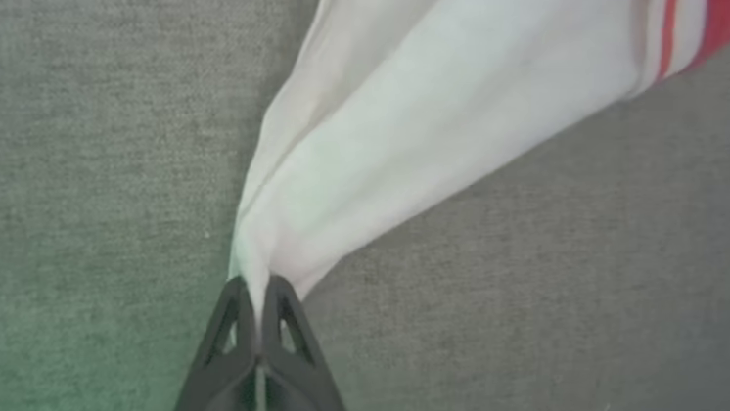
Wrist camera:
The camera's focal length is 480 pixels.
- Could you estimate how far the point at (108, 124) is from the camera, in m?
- 0.10 m
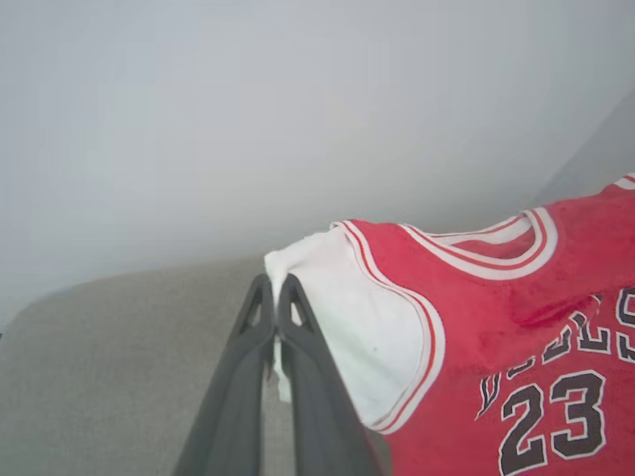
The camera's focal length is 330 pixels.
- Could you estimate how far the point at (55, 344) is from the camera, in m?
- 0.34 m
